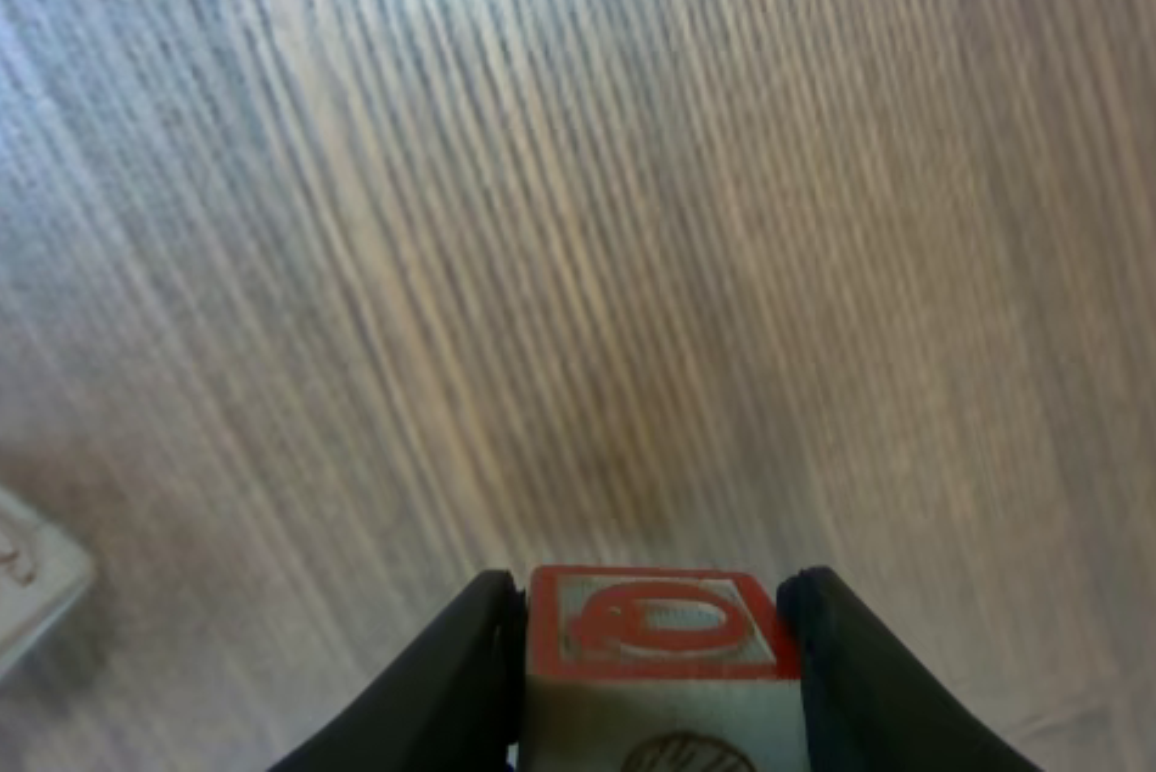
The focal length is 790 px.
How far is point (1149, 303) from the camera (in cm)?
13.5
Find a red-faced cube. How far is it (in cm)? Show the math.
Position in the image: (663, 678)
Opposite edges: (529, 669), (797, 669)
Size in the image = 797 - 529 = 268 px
True size ~ 2.6 cm
Depth = focal length * true size / size in the image = 790 * 2.6 / 268 = 7.7 cm
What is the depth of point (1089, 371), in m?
0.135
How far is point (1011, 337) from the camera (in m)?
0.132
